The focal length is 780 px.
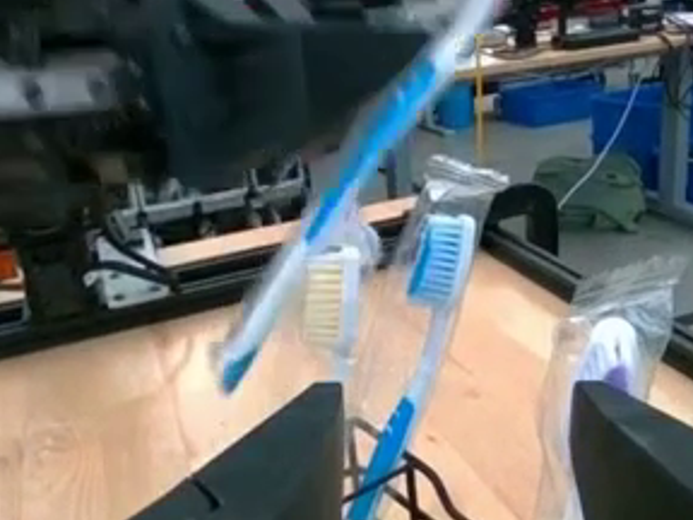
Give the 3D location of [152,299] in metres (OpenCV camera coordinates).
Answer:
(-0.157, 0.033, 0.641)

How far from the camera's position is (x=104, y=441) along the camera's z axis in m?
0.485

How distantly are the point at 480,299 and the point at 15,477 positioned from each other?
354mm

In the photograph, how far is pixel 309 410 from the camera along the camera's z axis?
0.093 meters

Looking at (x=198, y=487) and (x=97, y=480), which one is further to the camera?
(x=97, y=480)

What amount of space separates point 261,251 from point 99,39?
490mm

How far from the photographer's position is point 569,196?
295.5cm

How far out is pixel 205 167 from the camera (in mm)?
234

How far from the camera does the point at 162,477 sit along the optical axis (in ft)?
1.451

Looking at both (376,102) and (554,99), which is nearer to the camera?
(376,102)

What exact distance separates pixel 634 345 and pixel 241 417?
1.250ft

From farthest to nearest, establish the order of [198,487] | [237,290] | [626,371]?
[237,290] → [626,371] → [198,487]

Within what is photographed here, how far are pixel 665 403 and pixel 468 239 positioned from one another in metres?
0.268

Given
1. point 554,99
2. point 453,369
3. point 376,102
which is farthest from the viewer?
point 554,99

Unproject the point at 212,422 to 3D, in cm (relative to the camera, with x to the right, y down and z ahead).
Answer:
(-8.3, 10.2, 49.1)

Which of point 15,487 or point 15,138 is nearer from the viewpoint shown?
point 15,138

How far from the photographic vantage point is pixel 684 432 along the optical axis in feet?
0.276

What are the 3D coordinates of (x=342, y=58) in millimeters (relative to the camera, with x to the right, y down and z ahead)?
(-1, -57, 222)

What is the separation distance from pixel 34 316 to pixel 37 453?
0.548 ft

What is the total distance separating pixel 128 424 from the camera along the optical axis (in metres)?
0.500

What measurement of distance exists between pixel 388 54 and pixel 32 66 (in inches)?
3.66

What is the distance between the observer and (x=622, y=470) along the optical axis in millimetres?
86

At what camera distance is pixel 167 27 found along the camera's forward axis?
0.744ft
